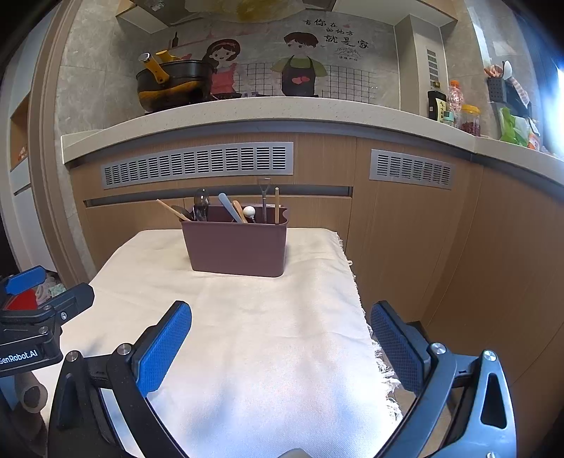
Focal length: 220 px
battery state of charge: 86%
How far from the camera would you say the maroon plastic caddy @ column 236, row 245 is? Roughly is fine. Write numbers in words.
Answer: three hundred fifty-seven millimetres
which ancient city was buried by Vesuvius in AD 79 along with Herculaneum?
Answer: Pompeii
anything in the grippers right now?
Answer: No, the grippers look open and empty.
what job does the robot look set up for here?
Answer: It looks set up to handle the kitchen utensils in the caddy on the table.
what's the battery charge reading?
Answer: The battery is at 86%.
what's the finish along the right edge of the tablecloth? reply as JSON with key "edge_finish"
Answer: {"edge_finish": "fringed"}
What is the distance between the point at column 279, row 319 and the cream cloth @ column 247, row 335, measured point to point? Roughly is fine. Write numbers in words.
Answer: fifty-two millimetres
